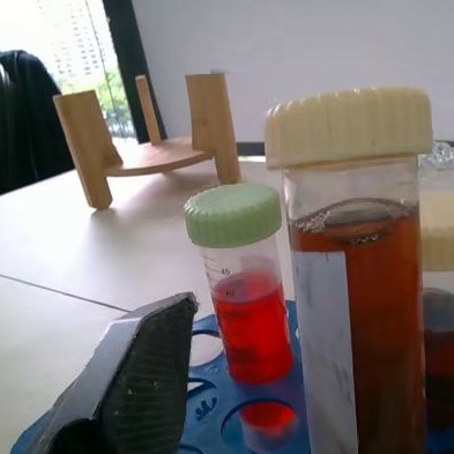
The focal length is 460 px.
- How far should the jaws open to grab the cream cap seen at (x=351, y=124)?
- 1.2 cm
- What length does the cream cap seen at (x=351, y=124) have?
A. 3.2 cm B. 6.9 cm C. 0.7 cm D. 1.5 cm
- A. 3.2 cm
